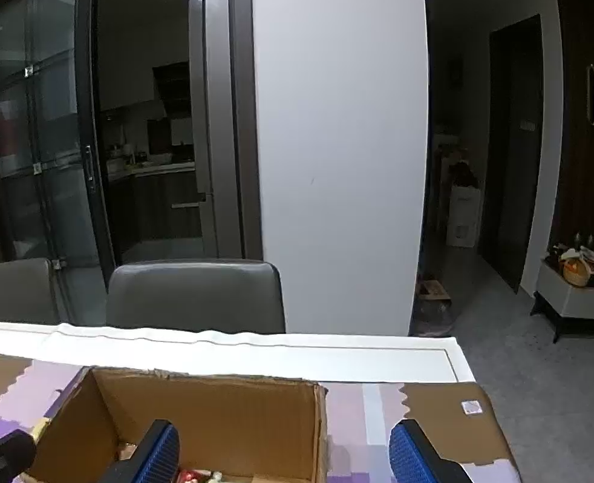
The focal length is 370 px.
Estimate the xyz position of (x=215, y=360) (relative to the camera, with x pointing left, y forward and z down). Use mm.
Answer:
(134, 581, 193)

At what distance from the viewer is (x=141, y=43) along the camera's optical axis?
3.06 metres

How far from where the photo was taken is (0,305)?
775 mm

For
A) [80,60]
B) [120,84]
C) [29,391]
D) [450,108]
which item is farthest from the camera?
[450,108]

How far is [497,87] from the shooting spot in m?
2.70

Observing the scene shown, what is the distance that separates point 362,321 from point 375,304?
0.09 meters

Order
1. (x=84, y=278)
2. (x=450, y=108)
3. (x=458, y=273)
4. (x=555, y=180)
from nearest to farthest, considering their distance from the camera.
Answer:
(x=84, y=278)
(x=555, y=180)
(x=458, y=273)
(x=450, y=108)

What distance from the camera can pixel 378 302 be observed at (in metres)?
1.45

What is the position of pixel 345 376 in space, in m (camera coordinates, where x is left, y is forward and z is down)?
(-0.075, 0.537, 0.202)

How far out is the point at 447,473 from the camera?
0.261ft

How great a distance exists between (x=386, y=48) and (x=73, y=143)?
53.18 inches

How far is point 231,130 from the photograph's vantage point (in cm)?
139.6

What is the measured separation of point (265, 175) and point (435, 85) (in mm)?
2988

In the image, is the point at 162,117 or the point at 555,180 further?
the point at 162,117

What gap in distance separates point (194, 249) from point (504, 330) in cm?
251.8

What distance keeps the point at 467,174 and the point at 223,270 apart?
3217mm

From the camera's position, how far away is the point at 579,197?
187.7 cm

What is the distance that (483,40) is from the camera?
2815mm

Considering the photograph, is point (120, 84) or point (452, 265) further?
point (120, 84)

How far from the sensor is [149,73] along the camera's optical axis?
10.407 ft

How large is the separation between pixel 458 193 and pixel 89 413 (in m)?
3.41

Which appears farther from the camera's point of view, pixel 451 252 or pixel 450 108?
pixel 450 108

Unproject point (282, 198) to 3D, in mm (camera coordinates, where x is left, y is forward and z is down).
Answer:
(52, 1351, -158)
